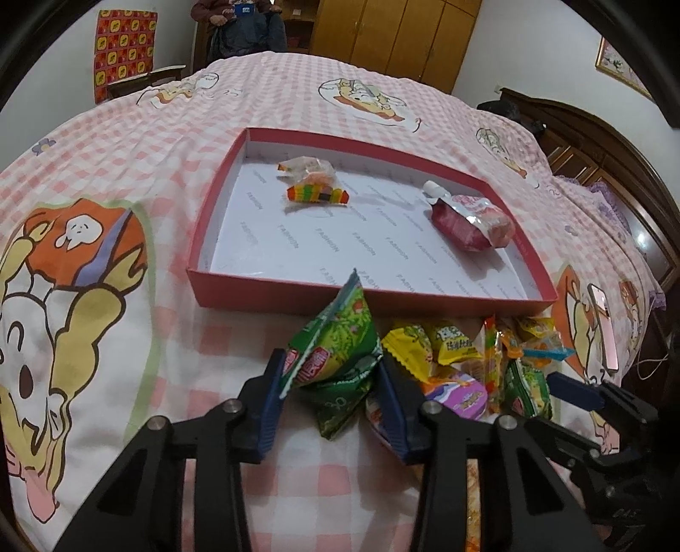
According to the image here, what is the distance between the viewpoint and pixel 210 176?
18.1 cm

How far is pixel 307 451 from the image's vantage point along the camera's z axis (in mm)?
108

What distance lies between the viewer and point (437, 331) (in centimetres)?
13.5

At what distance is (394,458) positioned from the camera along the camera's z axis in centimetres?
11.2

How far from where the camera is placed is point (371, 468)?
0.11 metres

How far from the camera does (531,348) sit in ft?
0.50

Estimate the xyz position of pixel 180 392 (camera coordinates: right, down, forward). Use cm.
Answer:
(-7.3, 5.1, 10.6)

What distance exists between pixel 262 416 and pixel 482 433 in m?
0.07

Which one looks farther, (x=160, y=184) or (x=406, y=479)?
(x=160, y=184)

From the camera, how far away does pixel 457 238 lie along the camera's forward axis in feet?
0.66

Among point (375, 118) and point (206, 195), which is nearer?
point (206, 195)

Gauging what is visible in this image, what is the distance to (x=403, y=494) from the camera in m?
0.10

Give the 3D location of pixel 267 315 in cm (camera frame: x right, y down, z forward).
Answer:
(-3.4, 1.4, 14.0)

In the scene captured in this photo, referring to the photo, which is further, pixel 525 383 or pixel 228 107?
pixel 228 107

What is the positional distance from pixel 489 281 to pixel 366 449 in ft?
0.57

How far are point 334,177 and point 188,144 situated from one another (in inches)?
6.00

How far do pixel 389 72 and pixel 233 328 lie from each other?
9.806 ft
